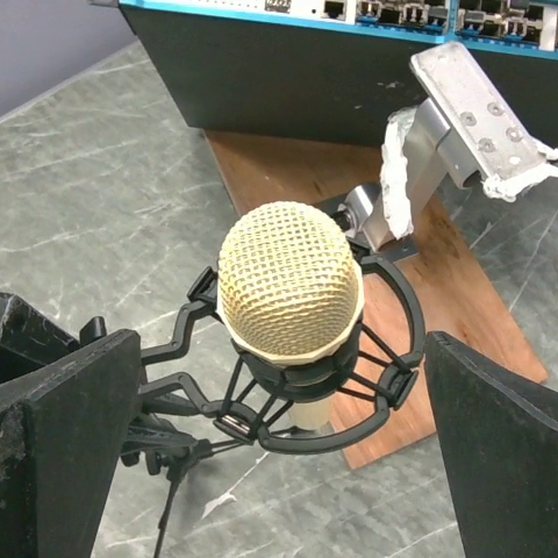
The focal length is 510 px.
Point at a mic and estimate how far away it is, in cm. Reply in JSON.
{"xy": [291, 287], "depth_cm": 15.9}
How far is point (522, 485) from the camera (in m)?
0.083
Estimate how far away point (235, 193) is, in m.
0.570
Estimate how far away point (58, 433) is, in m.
0.099
